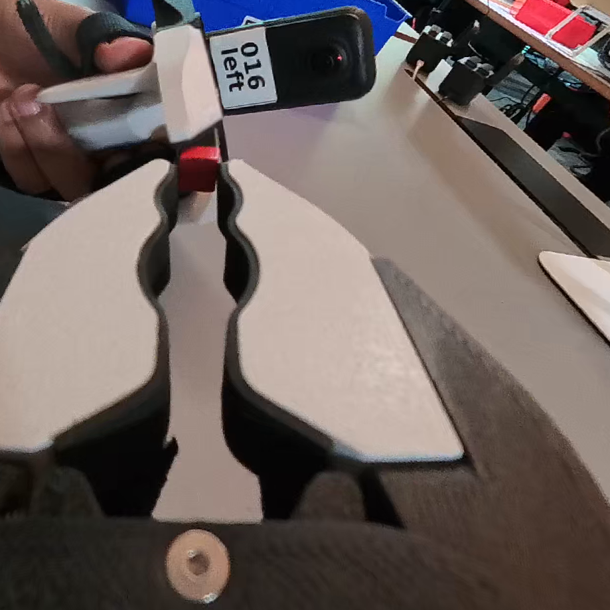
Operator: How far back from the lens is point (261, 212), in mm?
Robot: 107 mm
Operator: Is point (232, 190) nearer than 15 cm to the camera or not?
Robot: yes
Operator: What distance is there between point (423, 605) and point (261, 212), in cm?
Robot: 7 cm
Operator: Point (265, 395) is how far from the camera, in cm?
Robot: 8 cm
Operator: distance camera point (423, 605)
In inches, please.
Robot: 2 in
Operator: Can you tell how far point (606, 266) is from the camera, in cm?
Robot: 59 cm
